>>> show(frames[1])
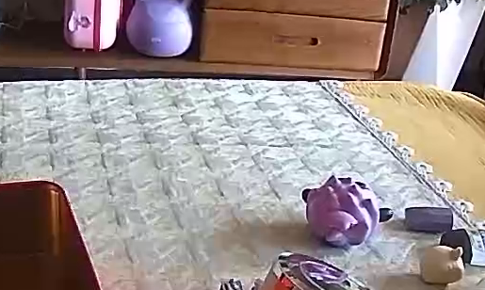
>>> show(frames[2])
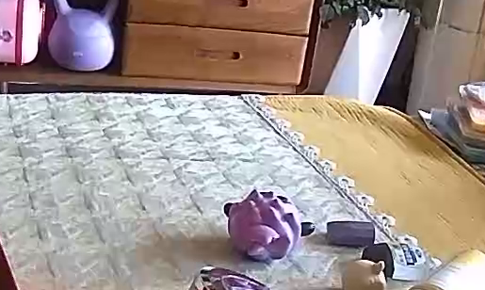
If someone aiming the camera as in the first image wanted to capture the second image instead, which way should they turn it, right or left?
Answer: right
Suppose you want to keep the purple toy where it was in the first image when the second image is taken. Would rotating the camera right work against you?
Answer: yes
